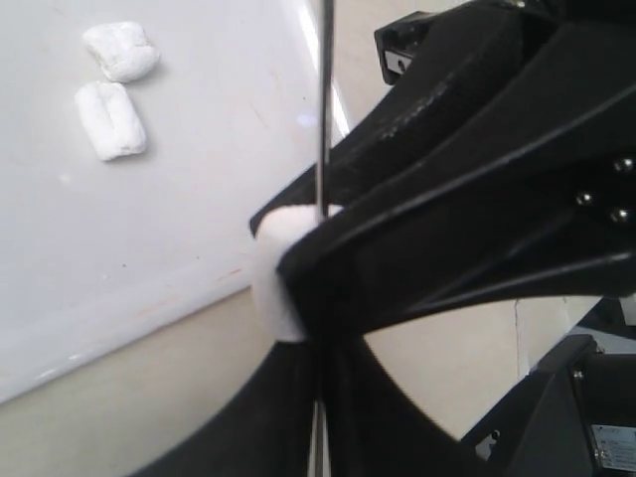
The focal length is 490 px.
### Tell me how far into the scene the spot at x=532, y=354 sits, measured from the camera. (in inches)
15.4

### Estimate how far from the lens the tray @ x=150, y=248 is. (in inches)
7.2

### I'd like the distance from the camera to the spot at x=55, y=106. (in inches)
6.6

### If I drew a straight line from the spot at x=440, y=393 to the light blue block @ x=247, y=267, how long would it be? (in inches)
not in this picture

